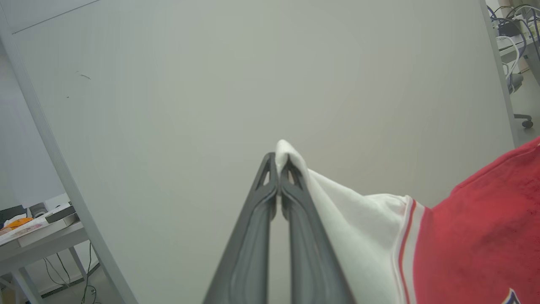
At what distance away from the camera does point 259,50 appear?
0.41 metres

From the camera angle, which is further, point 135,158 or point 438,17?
point 438,17

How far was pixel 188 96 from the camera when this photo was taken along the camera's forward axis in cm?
40.2

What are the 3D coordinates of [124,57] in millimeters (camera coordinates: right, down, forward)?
(-277, -164, 381)

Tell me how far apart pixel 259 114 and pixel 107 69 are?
301 millimetres

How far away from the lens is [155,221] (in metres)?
0.44

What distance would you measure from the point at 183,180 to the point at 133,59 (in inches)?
9.90

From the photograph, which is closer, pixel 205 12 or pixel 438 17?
pixel 205 12

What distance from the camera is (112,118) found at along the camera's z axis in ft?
1.28

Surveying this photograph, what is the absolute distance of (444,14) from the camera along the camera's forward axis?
474 mm

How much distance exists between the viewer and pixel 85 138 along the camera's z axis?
392mm

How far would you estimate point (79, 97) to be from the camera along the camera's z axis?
1.251ft

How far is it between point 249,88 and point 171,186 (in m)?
0.26

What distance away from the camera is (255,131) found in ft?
1.41

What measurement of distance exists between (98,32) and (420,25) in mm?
683

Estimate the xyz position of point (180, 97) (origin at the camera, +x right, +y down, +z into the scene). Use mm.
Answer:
(-175, -90, 400)

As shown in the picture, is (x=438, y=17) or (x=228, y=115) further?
(x=438, y=17)

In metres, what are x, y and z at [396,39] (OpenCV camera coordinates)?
(0.285, -0.235, 0.459)

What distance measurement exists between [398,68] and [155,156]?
56.3cm

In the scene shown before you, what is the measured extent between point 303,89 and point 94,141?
430 mm

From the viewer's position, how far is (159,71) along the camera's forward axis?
1.278 ft
